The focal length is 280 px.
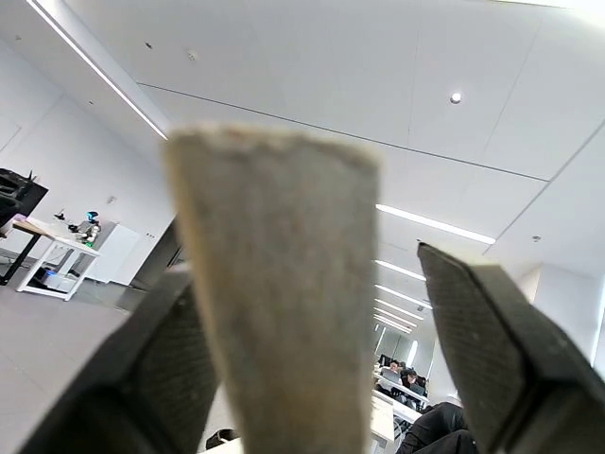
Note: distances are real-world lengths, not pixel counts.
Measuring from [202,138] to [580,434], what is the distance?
0.271ft

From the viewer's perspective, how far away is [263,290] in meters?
0.055

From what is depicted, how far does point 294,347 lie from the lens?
5.7 cm

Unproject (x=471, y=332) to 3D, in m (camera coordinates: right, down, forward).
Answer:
(0.037, 0.021, 0.067)

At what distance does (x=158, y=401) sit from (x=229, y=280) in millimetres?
23

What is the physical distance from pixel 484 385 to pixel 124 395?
0.071 metres

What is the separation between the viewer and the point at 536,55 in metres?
1.208

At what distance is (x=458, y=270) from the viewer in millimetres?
70

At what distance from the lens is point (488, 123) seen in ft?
5.220

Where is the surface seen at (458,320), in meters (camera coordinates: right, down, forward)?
(0.036, 0.019, 0.071)

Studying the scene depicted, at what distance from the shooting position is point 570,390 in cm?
4.9

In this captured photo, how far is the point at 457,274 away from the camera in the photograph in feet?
0.229

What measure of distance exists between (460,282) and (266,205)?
50 millimetres

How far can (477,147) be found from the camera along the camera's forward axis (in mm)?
1755

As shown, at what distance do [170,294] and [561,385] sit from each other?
72 mm

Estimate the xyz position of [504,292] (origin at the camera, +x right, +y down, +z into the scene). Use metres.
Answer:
(0.042, 0.011, 0.063)

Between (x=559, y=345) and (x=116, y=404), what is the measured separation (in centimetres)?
7.6

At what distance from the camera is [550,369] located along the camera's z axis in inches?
2.01
